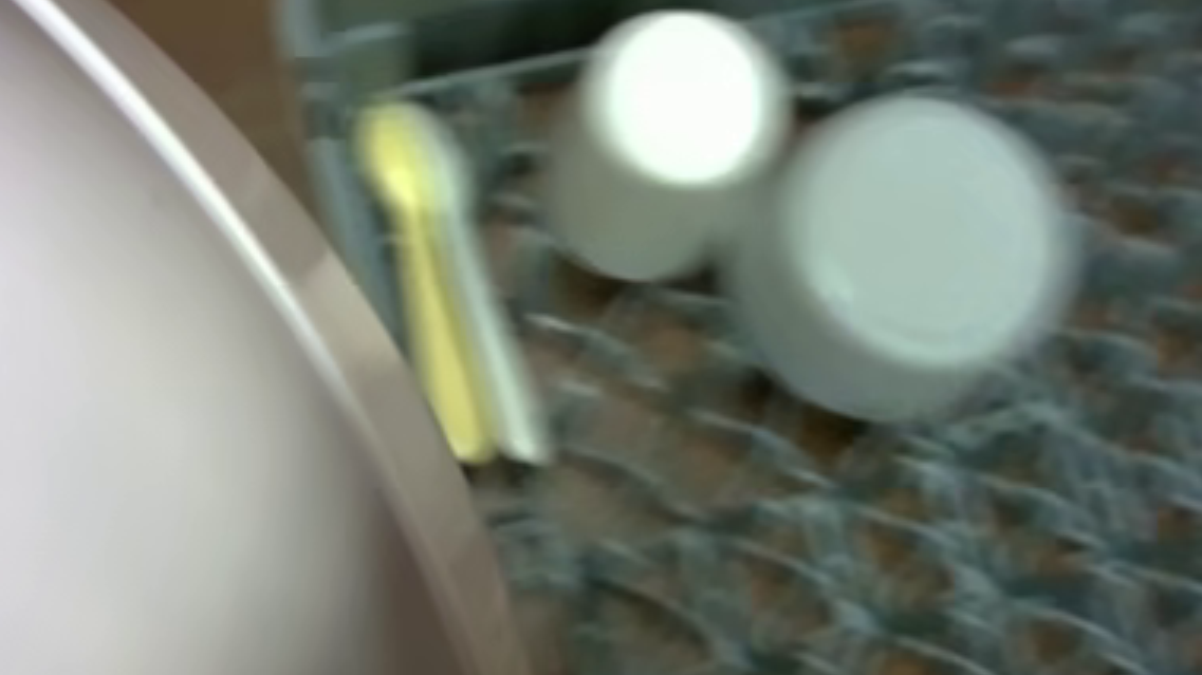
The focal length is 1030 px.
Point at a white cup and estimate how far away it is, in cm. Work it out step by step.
Location: (905, 264)
Edge pixels: (763, 355), (1039, 154)
Apparent span = sqrt((1039 - 763)**2 + (355 - 154)**2) = 341 px
True span ~ 11.5 cm
Distance from the camera = focal length * true span / apparent span = 1030 * 11.5 / 341 = 34.7 cm
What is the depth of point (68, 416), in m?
0.107
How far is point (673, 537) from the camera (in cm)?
40.5
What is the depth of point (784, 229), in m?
0.343
